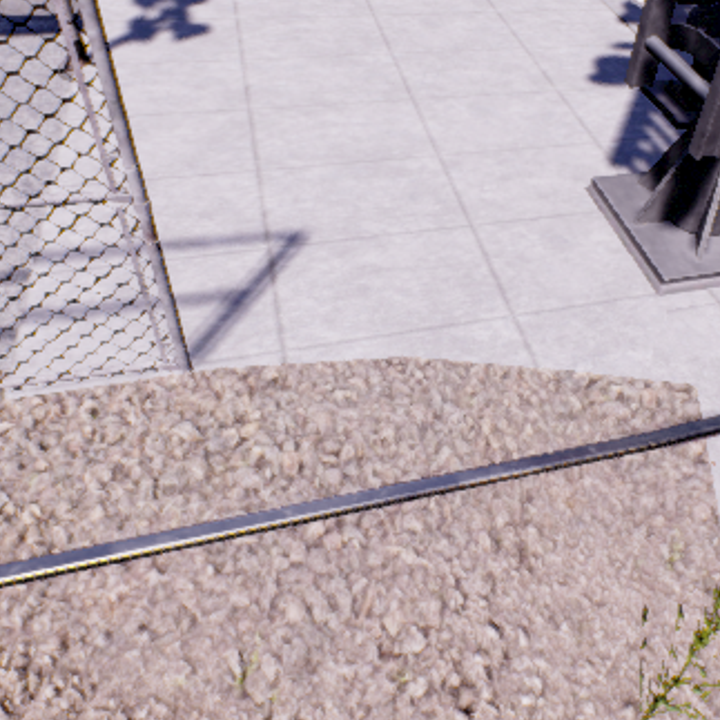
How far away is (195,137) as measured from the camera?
5102 millimetres

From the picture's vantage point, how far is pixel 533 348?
373 cm

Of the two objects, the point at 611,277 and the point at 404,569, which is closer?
the point at 404,569

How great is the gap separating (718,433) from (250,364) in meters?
2.34

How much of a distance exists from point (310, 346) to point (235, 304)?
524mm

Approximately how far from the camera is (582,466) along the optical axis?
3208 millimetres

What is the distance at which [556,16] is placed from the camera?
662cm

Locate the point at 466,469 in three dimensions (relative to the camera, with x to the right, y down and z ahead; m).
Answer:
(0.48, 0.46, 3.14)

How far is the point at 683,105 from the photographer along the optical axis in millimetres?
5288

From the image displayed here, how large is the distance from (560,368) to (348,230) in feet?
5.23

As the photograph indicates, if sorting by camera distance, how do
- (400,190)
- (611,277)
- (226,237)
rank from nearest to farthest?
(611,277) < (226,237) < (400,190)

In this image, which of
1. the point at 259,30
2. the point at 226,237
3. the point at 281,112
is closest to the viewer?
the point at 226,237

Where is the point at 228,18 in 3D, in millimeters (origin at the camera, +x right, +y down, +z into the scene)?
(-1166, -3111, 6412)

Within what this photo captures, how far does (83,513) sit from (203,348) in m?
0.99

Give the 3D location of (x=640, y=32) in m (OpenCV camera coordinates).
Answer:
(1.59, -1.87, 3.67)

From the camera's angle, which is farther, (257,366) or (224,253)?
(224,253)

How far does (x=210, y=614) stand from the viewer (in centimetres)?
284

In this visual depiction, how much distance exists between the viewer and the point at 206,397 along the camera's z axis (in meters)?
3.56

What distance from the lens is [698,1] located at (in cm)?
446

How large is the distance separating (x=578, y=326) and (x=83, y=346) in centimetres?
255

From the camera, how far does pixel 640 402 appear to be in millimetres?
3453

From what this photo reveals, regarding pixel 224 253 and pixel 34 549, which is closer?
pixel 34 549

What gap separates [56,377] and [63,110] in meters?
3.49
